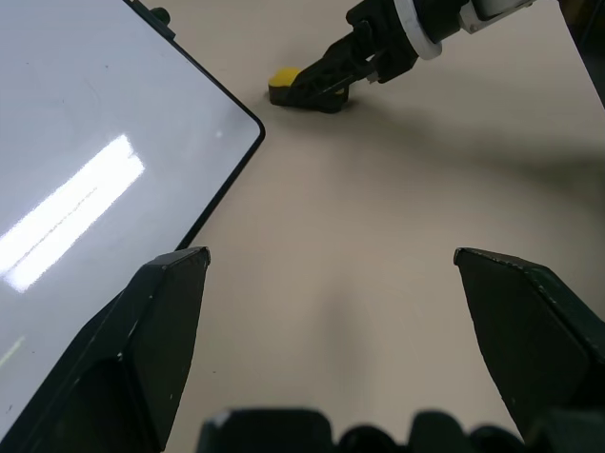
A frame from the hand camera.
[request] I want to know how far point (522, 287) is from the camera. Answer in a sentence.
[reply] The camera sees point (522, 287) at a depth of 2.9 in.
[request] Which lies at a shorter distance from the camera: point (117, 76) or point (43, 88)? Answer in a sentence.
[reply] Looking at point (117, 76) and point (43, 88), the camera sits closer to point (43, 88).
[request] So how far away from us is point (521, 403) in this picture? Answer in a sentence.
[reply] In camera coordinates, point (521, 403) has a depth of 2.9 in.
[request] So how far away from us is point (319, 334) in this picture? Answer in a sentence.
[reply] Relative to the camera, point (319, 334) sits at a depth of 8.0 in.
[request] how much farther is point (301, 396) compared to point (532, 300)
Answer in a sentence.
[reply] Seen from the camera, point (301, 396) lies further off than point (532, 300) by about 4.3 in.
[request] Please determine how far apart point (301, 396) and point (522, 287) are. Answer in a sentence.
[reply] The segment joining point (301, 396) and point (522, 287) has a length of 5.3 in.
